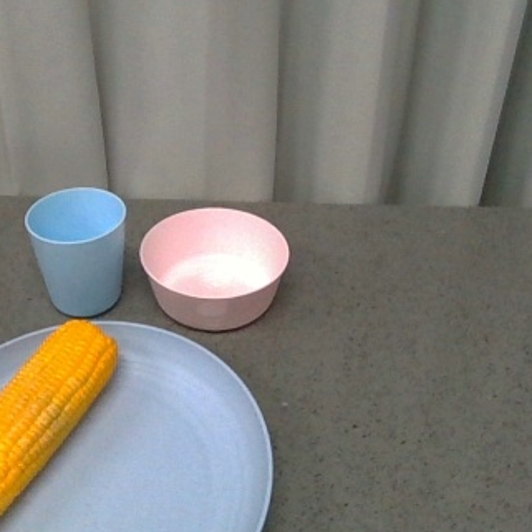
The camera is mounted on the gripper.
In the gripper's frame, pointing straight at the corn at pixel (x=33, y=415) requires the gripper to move down.
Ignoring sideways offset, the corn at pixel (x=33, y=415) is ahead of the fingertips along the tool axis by 18.8 centimetres.
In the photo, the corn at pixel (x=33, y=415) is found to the left of the gripper.
